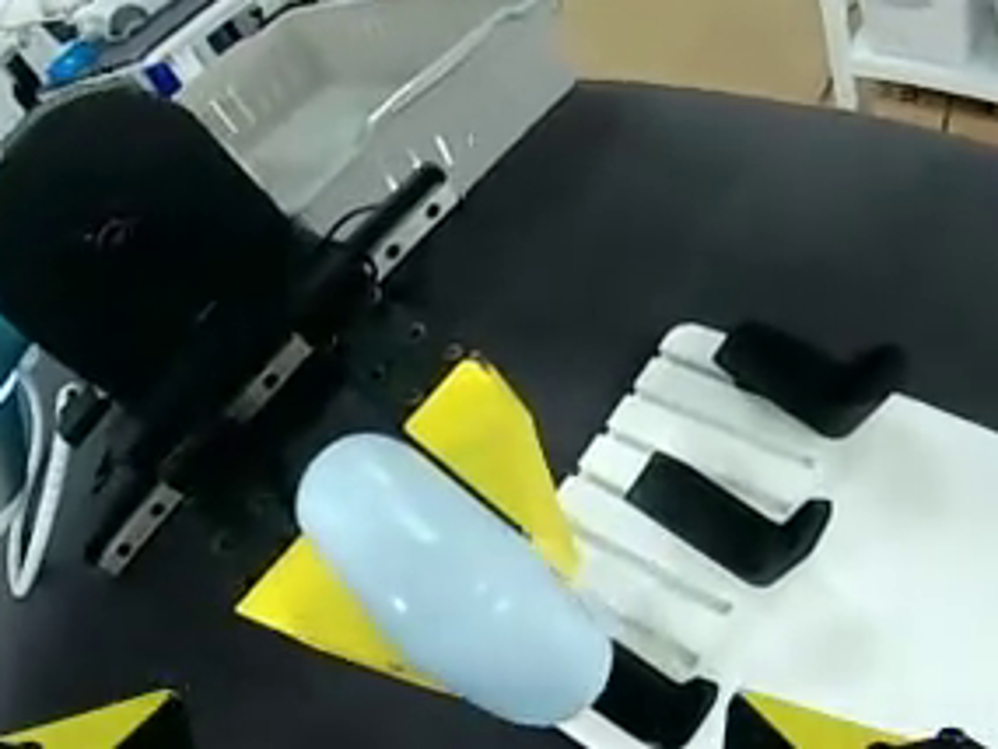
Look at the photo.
the white board at pixel column 978, row 614 depth:
0.182 m
the case at pixel column 449, row 572 estimated length:
0.057 m
the case at pixel column 449, row 572 real width:
0.023 m
